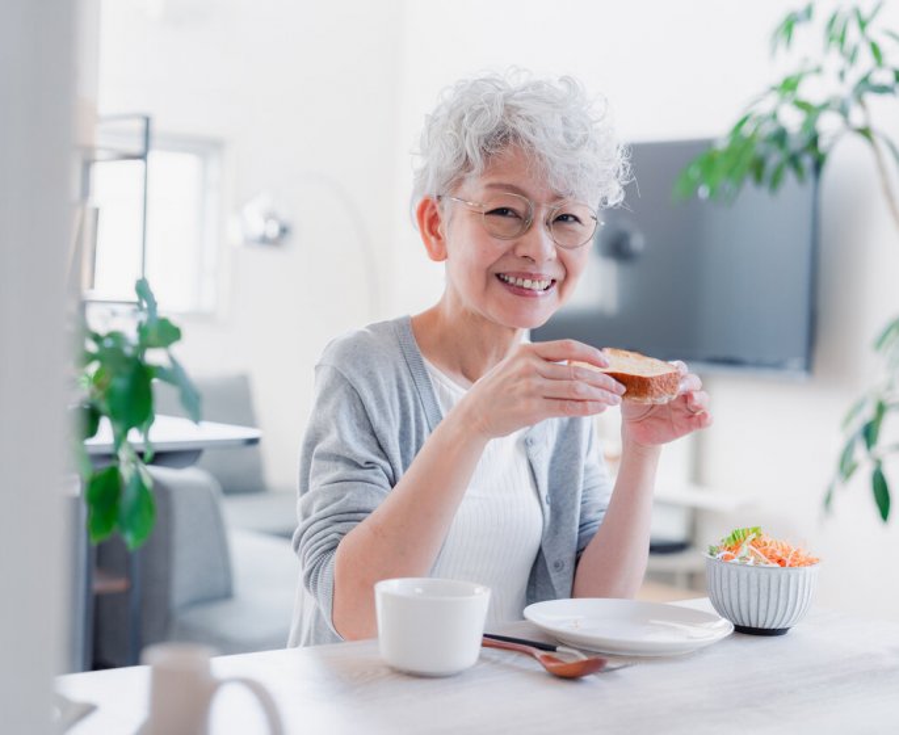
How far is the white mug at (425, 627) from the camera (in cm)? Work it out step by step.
Opposite edges: (374, 599), (490, 599)
Actual span across the view ~ 10.2 cm
Span in pixels = 490 - 374 = 116 px
Focal length ~ 1190 px
Distance from the camera = focal length * actual span / span in pixels = 1190 * 10.2 / 116 = 104.6 cm
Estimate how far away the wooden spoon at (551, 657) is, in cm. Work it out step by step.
Opposite edges: (481, 643), (605, 667)
Actual span across the view ~ 11.5 cm
Span in pixels = sqrt((605 - 481)**2 + (667 - 643)**2) = 126 px
Distance from the camera = focal length * actual span / span in pixels = 1190 * 11.5 / 126 = 108.6 cm
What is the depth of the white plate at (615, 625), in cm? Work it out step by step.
Opposite edges: (523, 615), (733, 631)
Actual span across the view ~ 22.2 cm
Span in pixels = sqrt((733 - 523)**2 + (631 - 615)**2) = 211 px
Distance from the camera = focal length * actual span / span in pixels = 1190 * 22.2 / 211 = 125.2 cm
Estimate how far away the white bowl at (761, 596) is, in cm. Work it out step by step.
Opposite edges: (705, 578), (815, 588)
Actual span across the view ~ 12.1 cm
Span in pixels = sqrt((815 - 705)**2 + (588 - 578)**2) = 110 px
Distance from the camera = focal length * actual span / span in pixels = 1190 * 12.1 / 110 = 130.9 cm
